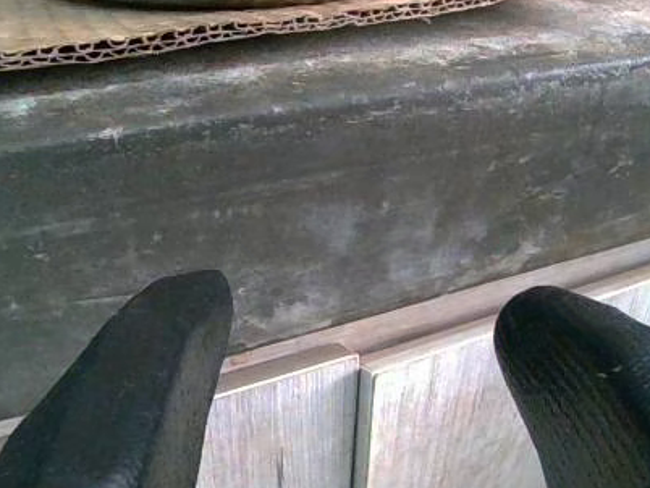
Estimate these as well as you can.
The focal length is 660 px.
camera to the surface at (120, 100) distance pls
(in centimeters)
15.5 cm, roughly.
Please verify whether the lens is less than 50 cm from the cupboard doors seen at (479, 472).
Yes
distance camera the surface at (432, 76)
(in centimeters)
Around 17.8 cm.
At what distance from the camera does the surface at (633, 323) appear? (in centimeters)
Around 8.1 cm.
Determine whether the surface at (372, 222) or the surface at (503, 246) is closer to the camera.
The surface at (372, 222), it seems.
